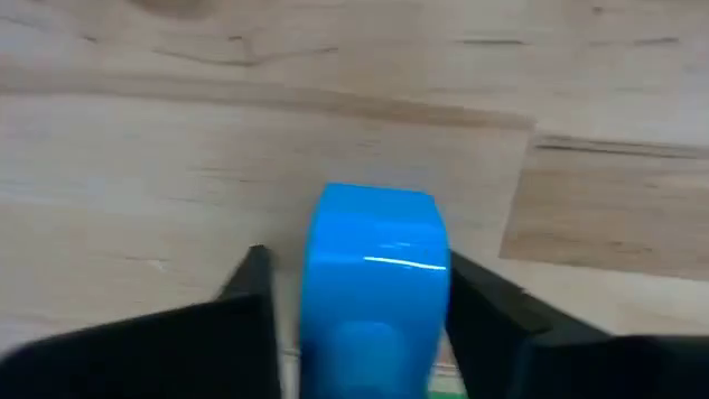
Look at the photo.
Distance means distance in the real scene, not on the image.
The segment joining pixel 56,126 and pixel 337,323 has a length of 10.2 centimeters.
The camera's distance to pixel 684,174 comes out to 10.3 centimeters.
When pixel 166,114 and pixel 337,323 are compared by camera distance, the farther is pixel 166,114.
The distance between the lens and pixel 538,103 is 9.8 centimeters.
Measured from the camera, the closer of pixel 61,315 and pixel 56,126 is pixel 56,126.
